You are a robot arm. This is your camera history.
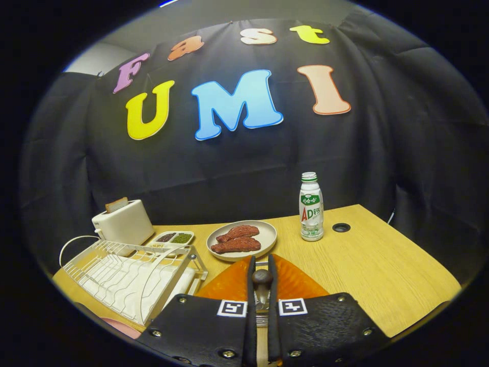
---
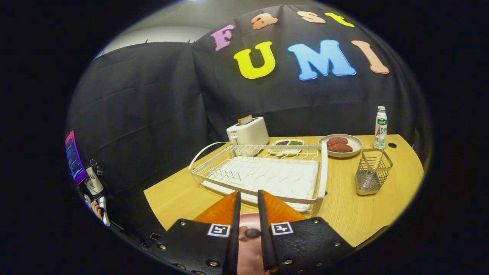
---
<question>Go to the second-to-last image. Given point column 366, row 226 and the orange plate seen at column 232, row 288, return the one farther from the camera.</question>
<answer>Point column 366, row 226 is farther.</answer>
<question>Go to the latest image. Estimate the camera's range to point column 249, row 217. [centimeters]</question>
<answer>Estimated at 22cm.</answer>
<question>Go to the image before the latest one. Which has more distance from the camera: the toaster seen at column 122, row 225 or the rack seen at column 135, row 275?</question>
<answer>The more distant is the toaster.</answer>
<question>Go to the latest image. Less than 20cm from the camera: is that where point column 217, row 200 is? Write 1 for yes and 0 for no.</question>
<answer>0</answer>
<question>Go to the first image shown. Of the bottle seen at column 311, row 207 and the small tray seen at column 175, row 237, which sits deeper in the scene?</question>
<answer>The more distant is the small tray.</answer>
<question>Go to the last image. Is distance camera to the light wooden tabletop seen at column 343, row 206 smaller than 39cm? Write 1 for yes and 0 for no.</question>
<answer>1</answer>
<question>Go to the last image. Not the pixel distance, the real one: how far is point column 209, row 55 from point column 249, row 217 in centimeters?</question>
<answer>Straight line: 121cm.</answer>
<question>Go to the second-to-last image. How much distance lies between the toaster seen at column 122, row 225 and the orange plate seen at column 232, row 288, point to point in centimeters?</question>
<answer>They're about 52cm apart.</answer>
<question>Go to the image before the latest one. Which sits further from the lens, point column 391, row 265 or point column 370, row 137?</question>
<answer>That's point column 370, row 137.</answer>
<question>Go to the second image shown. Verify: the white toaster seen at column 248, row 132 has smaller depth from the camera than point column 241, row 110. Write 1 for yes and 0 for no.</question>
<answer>1</answer>
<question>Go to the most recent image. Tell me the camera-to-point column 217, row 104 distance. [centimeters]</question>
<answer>It's roughly 94cm from the lens.</answer>
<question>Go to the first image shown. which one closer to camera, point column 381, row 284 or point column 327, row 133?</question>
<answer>Should be point column 381, row 284.</answer>
